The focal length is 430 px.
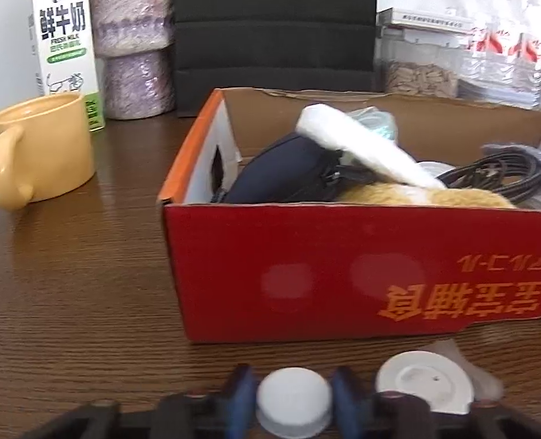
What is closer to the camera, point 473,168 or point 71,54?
point 473,168

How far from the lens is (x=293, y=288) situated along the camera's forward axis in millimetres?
171

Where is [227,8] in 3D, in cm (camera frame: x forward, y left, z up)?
(50.0, 5.7, 27.2)

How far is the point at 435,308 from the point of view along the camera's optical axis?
0.590 feet

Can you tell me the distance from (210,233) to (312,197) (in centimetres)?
5.5

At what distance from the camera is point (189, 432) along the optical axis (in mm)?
79

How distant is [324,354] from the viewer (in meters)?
0.183

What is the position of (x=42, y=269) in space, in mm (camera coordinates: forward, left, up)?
(249, 148, -29)

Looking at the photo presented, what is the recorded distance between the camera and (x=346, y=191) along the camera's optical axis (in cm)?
20.2

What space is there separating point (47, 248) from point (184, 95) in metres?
0.335

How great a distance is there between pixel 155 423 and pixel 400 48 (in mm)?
550

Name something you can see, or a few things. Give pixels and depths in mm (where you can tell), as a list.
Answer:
- flat white disc [424,388]
- dark pouch [281,170]: 199 mm
- milk carton [66,44]: 459 mm
- yellow mug [40,156]: 321 mm
- pale strip [481,381]
- small white round cap [293,408]: 126 mm

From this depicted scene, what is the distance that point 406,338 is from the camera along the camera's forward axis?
0.190m

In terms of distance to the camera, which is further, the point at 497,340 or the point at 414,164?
the point at 414,164

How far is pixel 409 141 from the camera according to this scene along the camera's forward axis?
376 mm

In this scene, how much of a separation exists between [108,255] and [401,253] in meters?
0.184

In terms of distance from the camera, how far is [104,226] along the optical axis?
29.4 centimetres

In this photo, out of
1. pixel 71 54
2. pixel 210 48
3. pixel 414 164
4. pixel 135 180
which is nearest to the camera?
pixel 414 164
